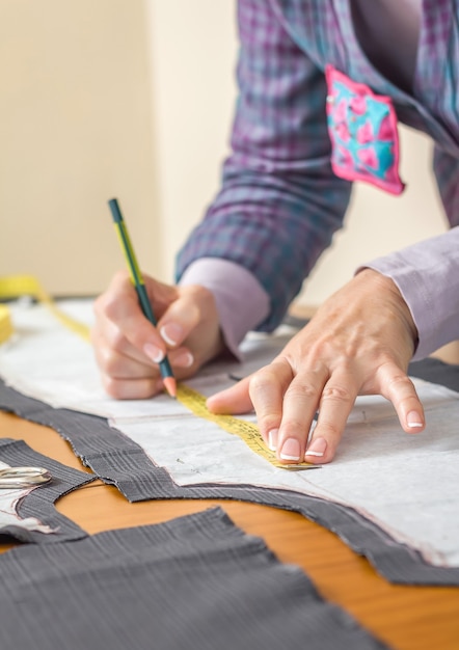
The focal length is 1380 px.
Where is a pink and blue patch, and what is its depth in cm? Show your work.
Pixel: (362, 133)
Opposite edges: (331, 65), (392, 193)
Apparent size = sqrt((392 - 331)^2 + (193 - 65)^2) = 142 px
Physical size: about 11.3 cm
Depth = focal length * physical size / apparent size = 1380 * 11.3 / 142 = 109.8 cm
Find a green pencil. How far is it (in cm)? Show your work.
Pixel: (139, 288)
Opposite edges: (112, 198), (174, 396)
Apparent size = sqrt((174 - 112)^2 + (396 - 198)^2) = 207 px
Physical size: about 15.3 cm
Depth = focal length * physical size / apparent size = 1380 * 15.3 / 207 = 102.0 cm
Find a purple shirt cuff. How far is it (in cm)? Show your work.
Pixel: (231, 296)
Opposite edges: (204, 258), (252, 328)
Apparent size = sqrt((252 - 204)^2 + (328 - 258)^2) = 85 px
Physical size: about 7.0 cm
Depth = focal length * physical size / apparent size = 1380 * 7.0 / 85 = 113.6 cm
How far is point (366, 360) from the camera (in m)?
0.866
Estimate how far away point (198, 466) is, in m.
0.812
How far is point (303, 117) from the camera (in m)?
1.199
